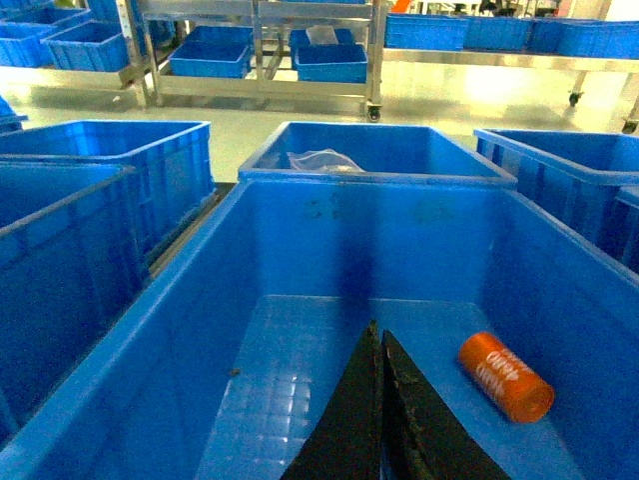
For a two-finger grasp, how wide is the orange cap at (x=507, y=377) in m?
0.043
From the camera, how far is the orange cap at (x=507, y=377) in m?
0.349
